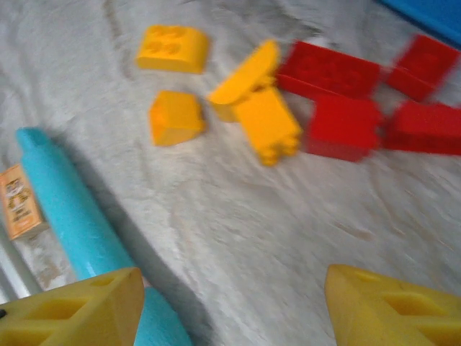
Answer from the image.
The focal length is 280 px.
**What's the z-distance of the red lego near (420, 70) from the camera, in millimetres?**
Maybe 186 millimetres.

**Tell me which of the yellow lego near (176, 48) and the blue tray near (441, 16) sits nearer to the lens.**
Going with the blue tray.

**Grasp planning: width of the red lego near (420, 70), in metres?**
0.030 metres wide.

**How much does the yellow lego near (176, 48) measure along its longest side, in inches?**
2.2 inches or so.

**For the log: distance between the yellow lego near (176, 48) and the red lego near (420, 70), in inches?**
Somewhere around 7.0 inches.

